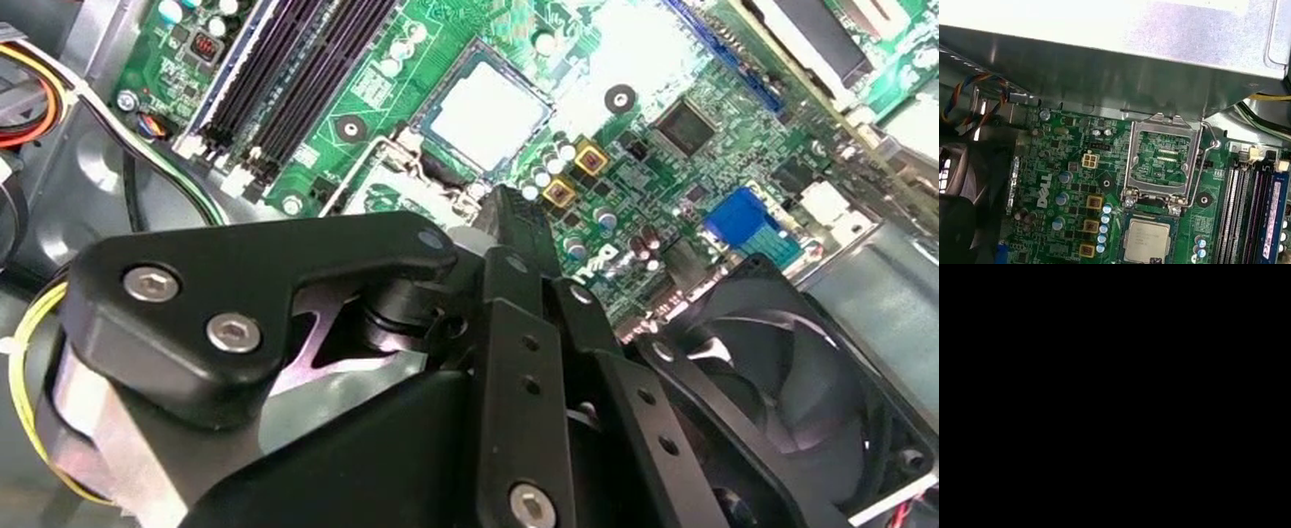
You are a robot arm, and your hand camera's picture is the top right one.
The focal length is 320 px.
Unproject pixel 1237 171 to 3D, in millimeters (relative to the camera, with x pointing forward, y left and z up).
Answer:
(234, -91, -29)

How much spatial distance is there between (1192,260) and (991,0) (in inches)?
8.39

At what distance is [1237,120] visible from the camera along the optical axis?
0.816 ft

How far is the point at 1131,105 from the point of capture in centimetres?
22.2

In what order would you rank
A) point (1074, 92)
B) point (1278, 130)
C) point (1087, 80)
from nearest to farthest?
point (1087, 80) → point (1074, 92) → point (1278, 130)

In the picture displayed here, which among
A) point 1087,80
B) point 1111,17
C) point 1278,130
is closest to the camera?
point 1111,17

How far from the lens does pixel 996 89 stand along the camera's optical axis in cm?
22.4

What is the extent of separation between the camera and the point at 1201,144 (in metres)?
0.241

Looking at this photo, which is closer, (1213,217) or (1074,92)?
(1074,92)

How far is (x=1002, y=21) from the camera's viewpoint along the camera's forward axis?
11.0 centimetres

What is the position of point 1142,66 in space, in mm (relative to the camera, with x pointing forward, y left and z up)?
(118, -10, 24)

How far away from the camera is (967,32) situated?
115 mm

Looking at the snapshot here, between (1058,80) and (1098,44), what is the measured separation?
76 millimetres

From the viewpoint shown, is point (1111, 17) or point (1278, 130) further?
point (1278, 130)

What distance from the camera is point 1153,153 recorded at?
9.57 inches

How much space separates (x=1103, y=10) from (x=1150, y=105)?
0.104m

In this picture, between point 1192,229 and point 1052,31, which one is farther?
point 1192,229

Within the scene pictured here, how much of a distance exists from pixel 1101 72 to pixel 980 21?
0.050m

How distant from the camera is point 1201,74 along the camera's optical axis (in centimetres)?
11.4

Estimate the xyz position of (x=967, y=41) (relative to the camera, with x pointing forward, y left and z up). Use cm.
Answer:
(12.6, 5.6, 3.4)

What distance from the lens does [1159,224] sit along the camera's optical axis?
23.4 cm

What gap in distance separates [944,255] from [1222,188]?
0.185 m

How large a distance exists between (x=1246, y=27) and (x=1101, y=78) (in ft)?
0.230
